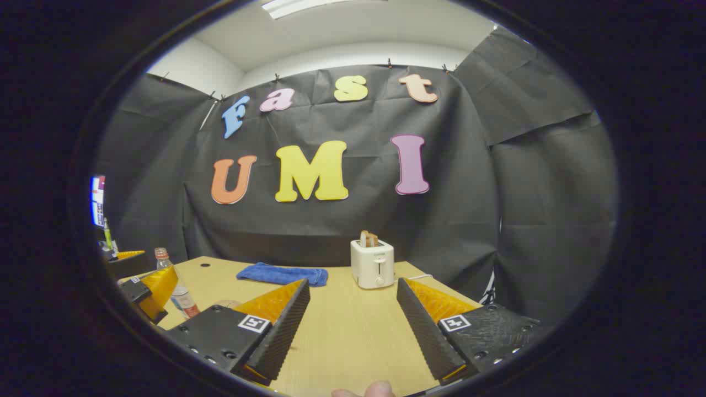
> Camera-to-pixel (447, 219) range? Tell me briefly.
Looks like 684 millimeters.
> Camera-to-pixel (222, 139) range? Tell me briefly.
Looks like 851 millimeters.
> Camera-to-pixel (249, 232) range? Tell me briefly.
Looks like 742 millimeters.
